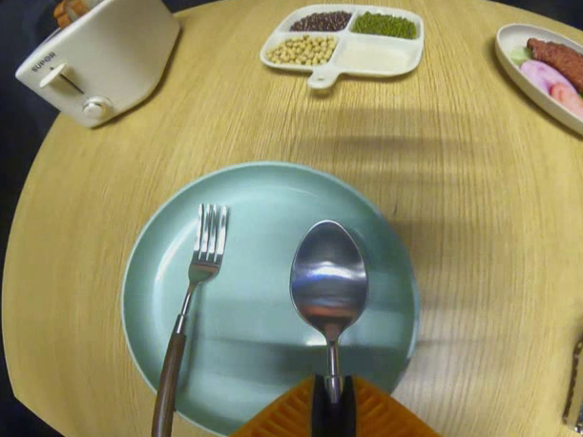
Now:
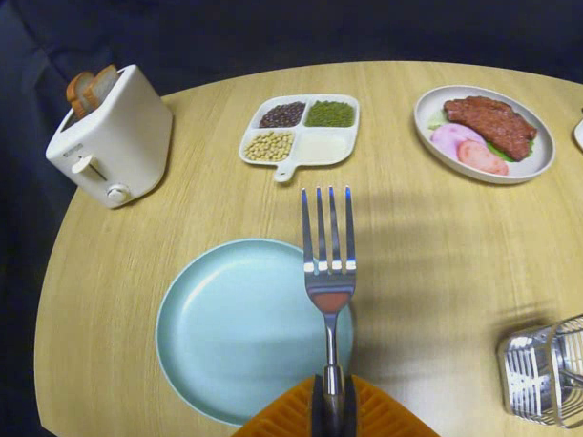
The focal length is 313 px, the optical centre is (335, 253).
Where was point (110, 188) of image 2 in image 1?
[86, 102]
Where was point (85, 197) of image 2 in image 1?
[65, 121]
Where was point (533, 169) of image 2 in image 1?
out of view
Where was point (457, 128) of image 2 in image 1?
[546, 68]
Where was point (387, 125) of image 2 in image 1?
[458, 49]
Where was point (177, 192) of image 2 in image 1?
[173, 104]
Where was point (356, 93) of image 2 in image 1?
[415, 12]
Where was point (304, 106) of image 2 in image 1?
[351, 15]
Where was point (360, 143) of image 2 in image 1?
[425, 60]
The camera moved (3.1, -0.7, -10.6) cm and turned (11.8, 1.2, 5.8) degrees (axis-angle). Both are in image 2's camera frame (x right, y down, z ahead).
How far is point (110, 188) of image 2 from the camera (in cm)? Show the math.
Same point in image 1: (86, 102)
Lens distortion: too large to triangulate
Depth ≈ 34.5 cm
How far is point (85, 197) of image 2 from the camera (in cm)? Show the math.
Same point in image 1: (65, 121)
Lens distortion: too large to triangulate
Depth ≈ 42.8 cm
